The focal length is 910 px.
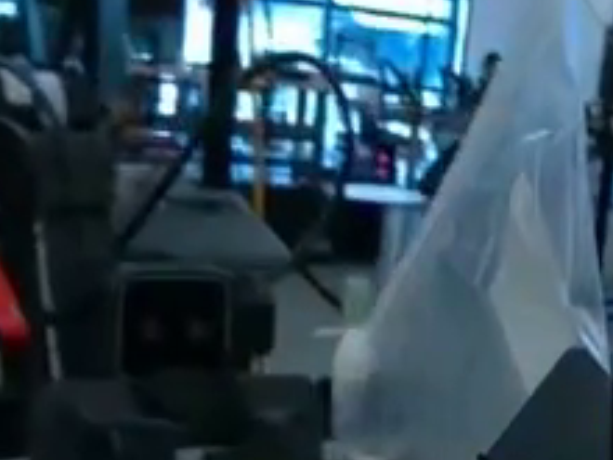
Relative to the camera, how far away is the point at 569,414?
82 mm

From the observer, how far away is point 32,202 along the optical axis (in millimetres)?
550

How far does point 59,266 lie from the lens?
1.716 feet

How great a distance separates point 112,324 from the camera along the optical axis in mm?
443

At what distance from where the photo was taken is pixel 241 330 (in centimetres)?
42.9

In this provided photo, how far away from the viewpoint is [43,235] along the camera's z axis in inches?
20.93

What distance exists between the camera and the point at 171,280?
0.433m

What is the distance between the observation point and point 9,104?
0.602m

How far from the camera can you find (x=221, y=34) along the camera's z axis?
1455 mm
